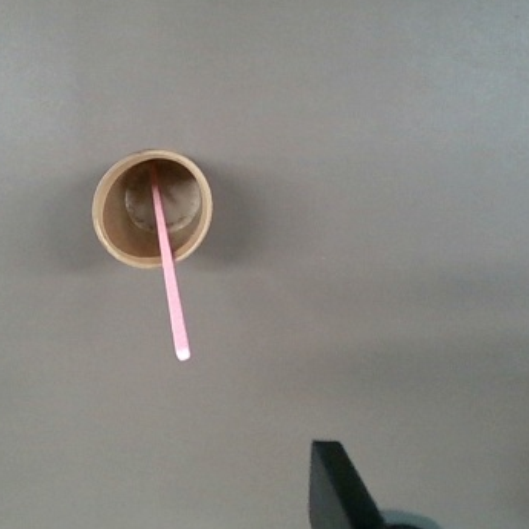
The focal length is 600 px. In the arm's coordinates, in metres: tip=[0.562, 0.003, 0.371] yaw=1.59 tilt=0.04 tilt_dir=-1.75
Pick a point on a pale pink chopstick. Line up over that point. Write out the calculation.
Pale pink chopstick: at (181, 342)
Where the gripper would land: (180, 258)
Gap right in the image ≈ 0.006 m
Gap up in the image ≈ -0.020 m
Image right, in the arm's axes = (cos(yaw), sin(yaw)) = (cos(1.59), sin(1.59)) = (-0.019, 1.000)
Image up, in the arm's axes = (-sin(yaw), cos(yaw)) = (-1.000, -0.019)
Move = gap right × image right + gap up × image up = 0.006 × (-0.019, 1.000) + (-0.020) × (-1.000, -0.019) = (0.020, 0.006) m
Goal = tip + move = (0.562, 0.003) + (0.020, 0.006) = (0.582, 0.009) m
Distance to move = √(0.020² + 0.006²) = 0.021 m
Lined up already (within 0.02 m)? 0.021 ≥ 0.02, so no
